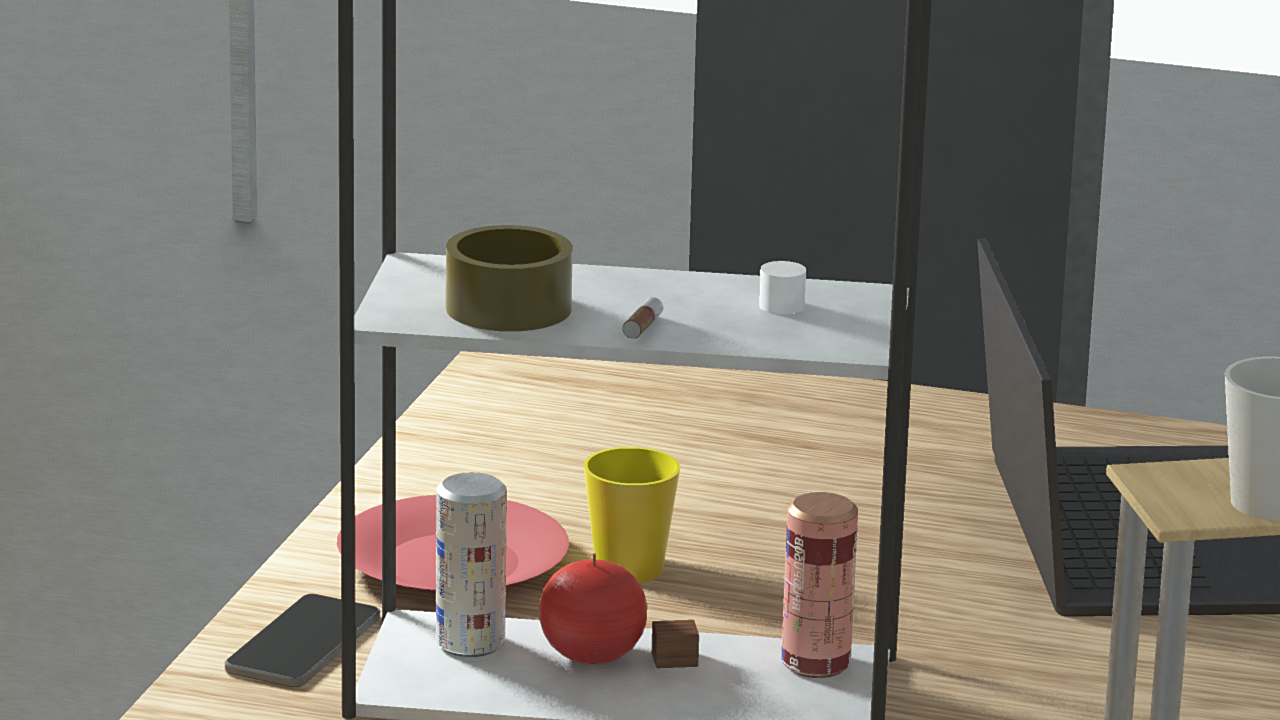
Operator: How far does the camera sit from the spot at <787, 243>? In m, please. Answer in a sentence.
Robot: I'd estimate 4.69m.
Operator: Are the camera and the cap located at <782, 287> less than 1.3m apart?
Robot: no
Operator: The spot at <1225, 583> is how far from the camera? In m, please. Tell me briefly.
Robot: 3.09m, roughly.
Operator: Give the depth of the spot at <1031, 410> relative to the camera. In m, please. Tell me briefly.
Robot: 3.05m from the camera.
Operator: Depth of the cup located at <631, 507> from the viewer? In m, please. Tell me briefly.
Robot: Roughly 3.05m from the viewpoint.
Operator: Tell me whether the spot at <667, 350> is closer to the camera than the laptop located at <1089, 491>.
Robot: yes
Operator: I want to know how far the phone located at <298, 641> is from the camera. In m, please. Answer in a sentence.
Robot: It's about 2.96m away.
